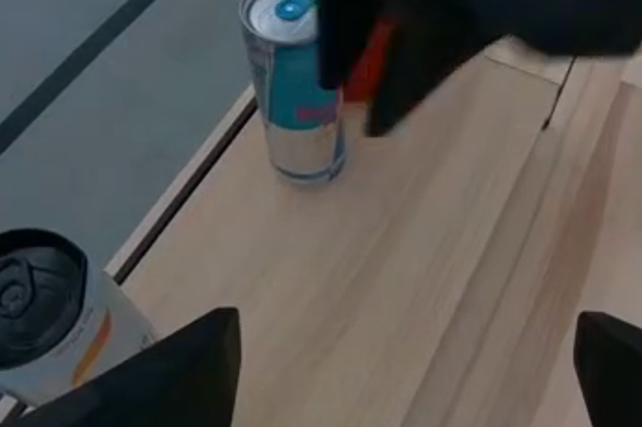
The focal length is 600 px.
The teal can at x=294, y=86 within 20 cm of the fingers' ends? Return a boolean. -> False
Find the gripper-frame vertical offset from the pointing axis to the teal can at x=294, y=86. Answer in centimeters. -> 2.2 up
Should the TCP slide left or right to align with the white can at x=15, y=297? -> left
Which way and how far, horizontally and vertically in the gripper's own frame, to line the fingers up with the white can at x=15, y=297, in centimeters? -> 13.5 to the left, then 3.5 down
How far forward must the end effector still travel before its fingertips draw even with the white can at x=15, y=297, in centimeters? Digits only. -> 9.3
